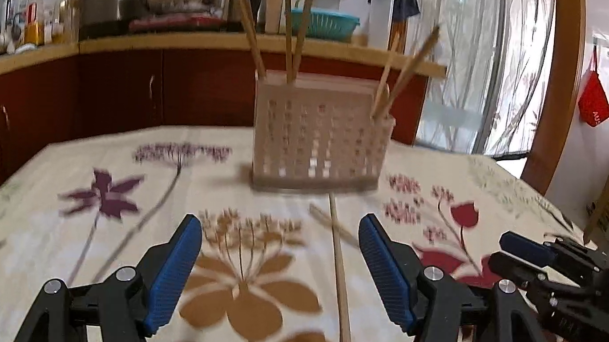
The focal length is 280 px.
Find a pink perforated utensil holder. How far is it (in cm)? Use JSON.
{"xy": [316, 138], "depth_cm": 32.3}
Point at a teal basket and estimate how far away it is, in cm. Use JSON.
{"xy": [326, 24], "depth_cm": 87.2}
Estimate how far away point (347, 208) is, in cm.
33.3
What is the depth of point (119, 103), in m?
0.749
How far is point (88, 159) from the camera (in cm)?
37.1
